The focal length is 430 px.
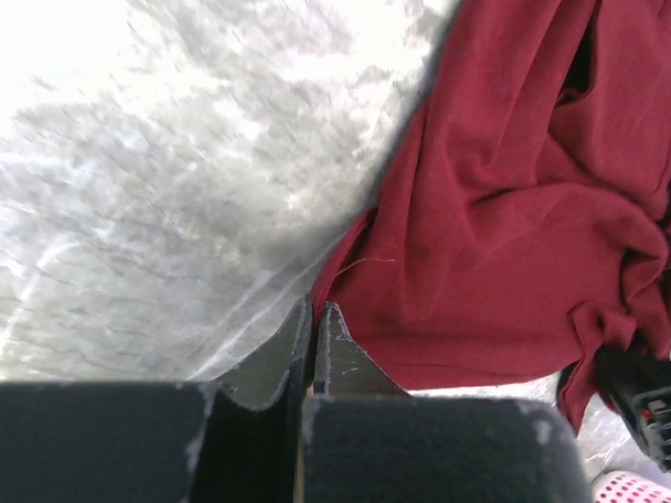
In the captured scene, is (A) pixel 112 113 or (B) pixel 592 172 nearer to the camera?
(A) pixel 112 113

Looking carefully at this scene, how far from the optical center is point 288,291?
0.209 m

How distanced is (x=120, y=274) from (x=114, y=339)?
28 mm

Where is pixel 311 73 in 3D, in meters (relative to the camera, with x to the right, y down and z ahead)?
(-0.010, -0.076, 0.184)

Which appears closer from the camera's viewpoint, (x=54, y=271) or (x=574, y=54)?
(x=54, y=271)

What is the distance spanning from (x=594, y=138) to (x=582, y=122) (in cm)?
1.6

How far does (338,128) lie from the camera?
0.650 feet

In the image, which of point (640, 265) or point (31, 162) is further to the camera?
point (640, 265)

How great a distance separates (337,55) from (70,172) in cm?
11.5

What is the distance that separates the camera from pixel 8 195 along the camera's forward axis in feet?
0.462

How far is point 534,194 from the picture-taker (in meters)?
0.268

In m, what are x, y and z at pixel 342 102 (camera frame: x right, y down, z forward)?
(0.003, -0.067, 0.195)

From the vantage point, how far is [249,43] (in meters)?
0.167

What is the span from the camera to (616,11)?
0.264 metres

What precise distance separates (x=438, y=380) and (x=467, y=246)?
96 mm

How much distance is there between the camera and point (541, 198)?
27.2 cm

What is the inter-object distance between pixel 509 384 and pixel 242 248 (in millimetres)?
253

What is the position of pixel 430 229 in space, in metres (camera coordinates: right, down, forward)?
(0.052, -0.012, 0.234)

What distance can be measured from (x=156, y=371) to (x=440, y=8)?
214 mm

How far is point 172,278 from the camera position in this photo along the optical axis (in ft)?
0.582

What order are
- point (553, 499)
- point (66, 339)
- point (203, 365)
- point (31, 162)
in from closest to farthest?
point (553, 499) → point (31, 162) → point (66, 339) → point (203, 365)

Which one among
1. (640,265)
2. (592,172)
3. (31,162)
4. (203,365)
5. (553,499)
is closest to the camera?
(553,499)

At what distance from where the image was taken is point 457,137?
225 millimetres
